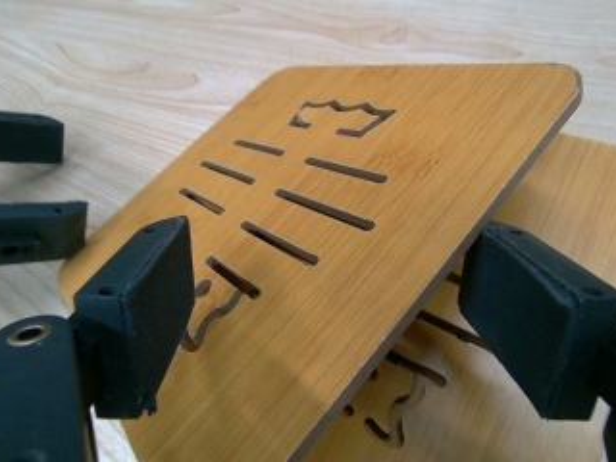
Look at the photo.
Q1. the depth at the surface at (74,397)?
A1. It's roughly 1.9 inches from the lens.

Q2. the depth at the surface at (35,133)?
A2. It's roughly 7.6 inches from the lens.

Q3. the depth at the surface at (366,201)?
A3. It's roughly 4.0 inches from the lens.

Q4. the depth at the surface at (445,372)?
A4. It's roughly 4.5 inches from the lens.

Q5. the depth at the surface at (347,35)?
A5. It's roughly 8.5 inches from the lens.

